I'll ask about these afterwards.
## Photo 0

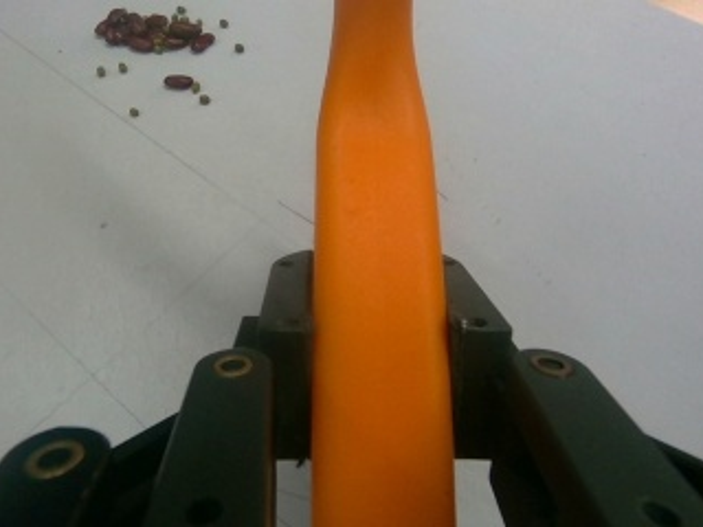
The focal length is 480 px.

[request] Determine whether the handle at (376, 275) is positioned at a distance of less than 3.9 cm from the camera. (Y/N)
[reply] N.
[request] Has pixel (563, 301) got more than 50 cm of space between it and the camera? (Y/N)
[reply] N.
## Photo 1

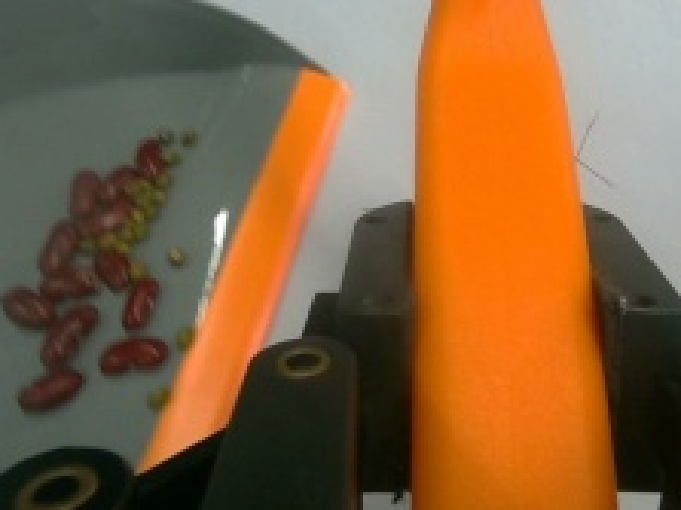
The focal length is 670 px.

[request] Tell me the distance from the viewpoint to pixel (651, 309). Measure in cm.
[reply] 7.2 cm.
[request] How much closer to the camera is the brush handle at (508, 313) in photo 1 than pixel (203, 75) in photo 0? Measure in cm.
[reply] 17.2 cm.
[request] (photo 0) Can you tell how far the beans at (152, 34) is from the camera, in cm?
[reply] 25.7 cm.
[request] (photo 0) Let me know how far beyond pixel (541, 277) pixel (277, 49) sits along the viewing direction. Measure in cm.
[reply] 5.7 cm.
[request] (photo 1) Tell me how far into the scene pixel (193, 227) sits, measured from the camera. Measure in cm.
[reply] 20.5 cm.
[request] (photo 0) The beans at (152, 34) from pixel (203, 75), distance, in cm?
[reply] 4.0 cm.
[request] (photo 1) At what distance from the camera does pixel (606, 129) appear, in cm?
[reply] 20.8 cm.
